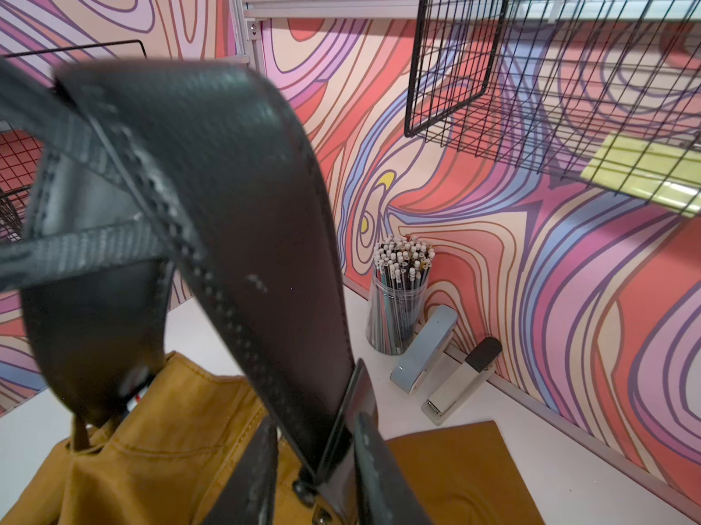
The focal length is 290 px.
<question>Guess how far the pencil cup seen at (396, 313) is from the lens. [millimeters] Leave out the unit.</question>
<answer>470</answer>
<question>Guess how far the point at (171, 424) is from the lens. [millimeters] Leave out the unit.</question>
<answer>114</answer>
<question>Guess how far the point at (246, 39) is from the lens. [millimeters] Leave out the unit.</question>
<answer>518</answer>
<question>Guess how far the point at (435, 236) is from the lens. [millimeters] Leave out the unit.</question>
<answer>498</answer>
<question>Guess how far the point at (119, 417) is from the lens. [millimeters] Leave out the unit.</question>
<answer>114</answer>
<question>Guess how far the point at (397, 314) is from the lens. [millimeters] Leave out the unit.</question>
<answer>470</answer>
